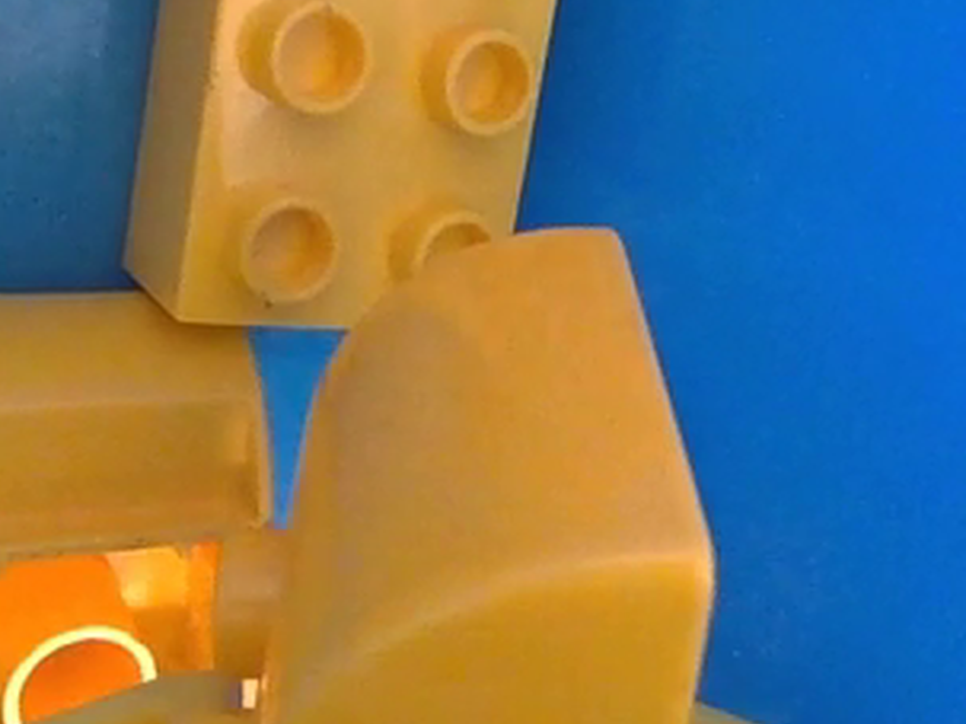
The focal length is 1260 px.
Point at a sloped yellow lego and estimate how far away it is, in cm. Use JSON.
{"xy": [467, 598], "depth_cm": 5.2}
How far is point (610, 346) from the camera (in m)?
0.07
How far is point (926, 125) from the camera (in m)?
0.09
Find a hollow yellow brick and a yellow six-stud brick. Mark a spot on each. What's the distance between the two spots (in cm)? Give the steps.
Hollow yellow brick: pixel (71, 470), depth ≈ 10.6 cm
Yellow six-stud brick: pixel (349, 36), depth ≈ 10.7 cm
Offset across the image ≈ 4.4 cm
Depth offset = 10.7 − 10.6 = 0.1 cm
Straight-line distance = √(offset across the image² + depth offset²) = √(4.4² + 0.1²) = 4.4 cm
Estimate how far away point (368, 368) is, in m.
0.07
